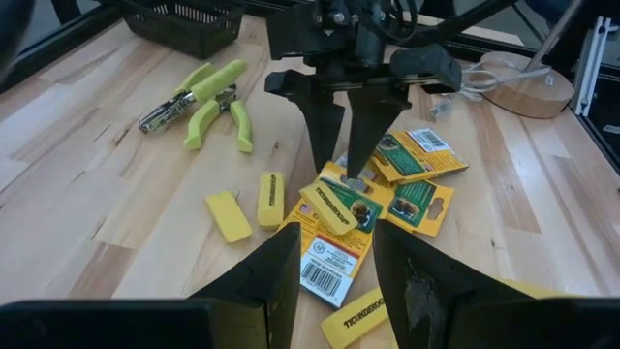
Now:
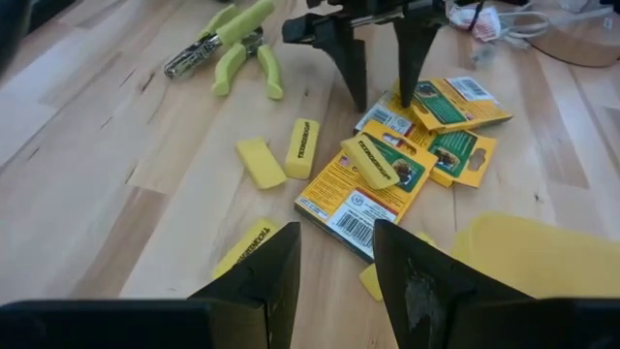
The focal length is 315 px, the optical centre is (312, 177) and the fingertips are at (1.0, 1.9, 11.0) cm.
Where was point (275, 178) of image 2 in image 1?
[242, 232]
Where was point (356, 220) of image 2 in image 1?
[318, 269]
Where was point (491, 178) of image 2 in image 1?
[449, 226]
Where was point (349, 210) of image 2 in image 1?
[311, 259]
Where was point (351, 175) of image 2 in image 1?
[311, 223]
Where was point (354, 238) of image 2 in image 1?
[317, 288]
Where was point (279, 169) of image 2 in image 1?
[246, 222]
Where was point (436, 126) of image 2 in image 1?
[396, 178]
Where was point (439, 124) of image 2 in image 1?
[399, 176]
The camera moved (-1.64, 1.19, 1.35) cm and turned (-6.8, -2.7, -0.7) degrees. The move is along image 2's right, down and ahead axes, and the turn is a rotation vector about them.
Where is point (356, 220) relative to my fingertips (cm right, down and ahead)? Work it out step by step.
Match in image 1: (318, 269)
Lens distortion: small
Corrected for the turn = (318, 269) rotated by (6.8, 2.7, 0.7) degrees = (332, 230)
Parallax in x = 332 - 356 = -24 px
Pixels from centre = 332 - 312 = 20 px
Depth = (focal length * move right - pixels from centre * move ahead) / parallax = (315 * (-1.64) - 20 * 1.35) / (-24) = (-516.6 - 27) / (-24) = -543.6 / (-24) = 22.7 cm
Right of the camera = (x - centre x) * depth / focal length = (356 - 312) * 22.7 / 315 = 3.2 cm
Down from the camera = (y - centre y) * depth / focal length = (220 - 177) * 22.7 / 315 = 3.1 cm
Offset = (right, down, depth) - fingertips = (3.2, 3.1, 22.7) - (1.0, 1.9, 11.0) = (2.2, 1.2, 11.7) cm
Between the fingers? no
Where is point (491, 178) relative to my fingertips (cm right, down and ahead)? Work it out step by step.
Match in image 1: (449, 226)
Lens distortion: small
Corrected for the turn = (449, 226) rotated by (6.8, 2.7, 0.7) degrees = (465, 191)
Parallax in x = 465 - 491 = -26 px
Pixels from centre = 465 - 312 = 153 px
Depth = (focal length * move right - pixels from centre * move ahead) / parallax = (315 * (-1.64) - 153 * 1.35) / (-26) = (-516.6 - 206.55) / (-26) = -723.15 / (-26) = 27.8 cm
Right of the camera ≈ 16.0 cm
Down from the camera ≈ 0.1 cm
Offset = (right, down, depth) - fingertips = (16.0, 0.1, 27.8) - (1.0, 1.9, 11.0) = (15.0, -1.8, 16.8) cm
Between the fingers? no
